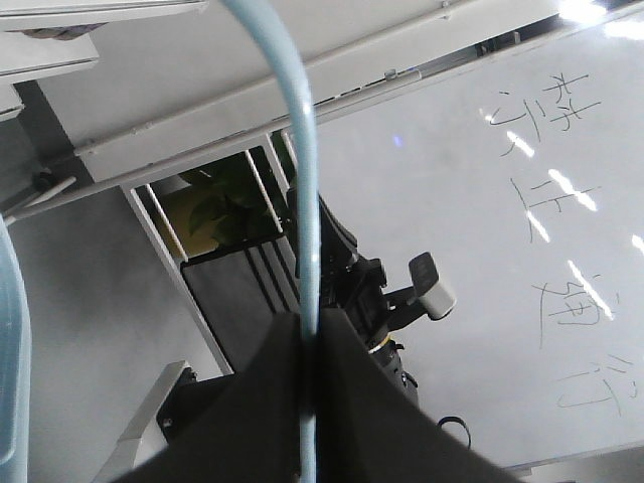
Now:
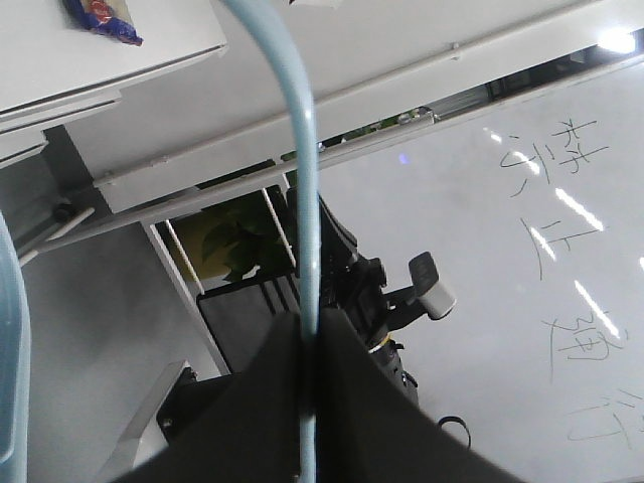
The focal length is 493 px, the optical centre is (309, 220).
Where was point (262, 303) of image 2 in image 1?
[247, 270]
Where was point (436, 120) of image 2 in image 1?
[424, 75]
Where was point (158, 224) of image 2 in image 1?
[139, 189]
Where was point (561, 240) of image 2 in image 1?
[552, 201]
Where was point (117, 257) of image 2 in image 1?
[101, 229]
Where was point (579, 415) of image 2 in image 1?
[569, 381]
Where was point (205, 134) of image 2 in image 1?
[188, 99]
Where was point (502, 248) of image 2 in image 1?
[492, 209]
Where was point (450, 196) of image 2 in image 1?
[438, 156]
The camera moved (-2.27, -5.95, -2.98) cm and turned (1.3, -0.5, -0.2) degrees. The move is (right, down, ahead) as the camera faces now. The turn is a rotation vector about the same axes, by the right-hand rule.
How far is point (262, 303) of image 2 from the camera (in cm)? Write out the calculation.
Match in image 1: (247, 270)
Lens distortion: small
Corrected for the turn = (247, 270) rotated by (-1.3, 0.5, 0.2) degrees = (251, 281)
Disparity in y = 281 - 303 = -22 px
Pixels from centre = 281 - 220 = 61 px
Depth = (focal length * move down - pixels from centre * move ahead) / disparity = (493 * (-5.95) - 61 * (-2.98)) / (-22) = (-2933.35 - (-181.78)) / (-22) = -2751.57 / (-22) = 125.1 cm
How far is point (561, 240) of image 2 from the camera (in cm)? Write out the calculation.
Match in image 1: (552, 201)
Lens distortion: small
Corrected for the turn = (552, 201) rotated by (-1.3, 0.5, 0.2) degrees = (557, 213)
Disparity in y = 213 - 240 = -27 px
Pixels from centre = 213 - 220 = -7 px
Depth = (focal length * move down - pixels from centre * move ahead) / disparity = (493 * (-5.95) - (-7) * (-2.98)) / (-27) = (-2933.35 - 20.86) / (-27) = -2954.21 / (-27) = 109.4 cm
